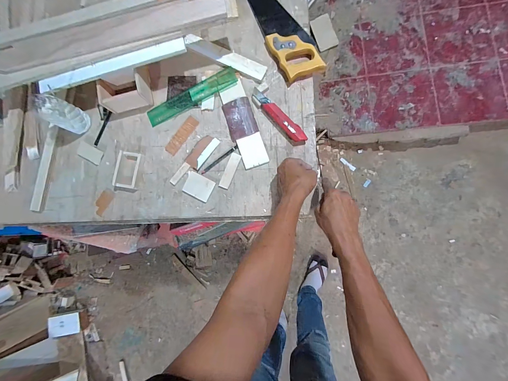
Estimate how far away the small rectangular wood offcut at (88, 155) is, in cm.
59.5
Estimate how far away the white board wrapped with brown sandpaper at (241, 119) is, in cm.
56.5
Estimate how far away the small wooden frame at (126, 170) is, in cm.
56.6
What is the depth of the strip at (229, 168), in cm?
55.9
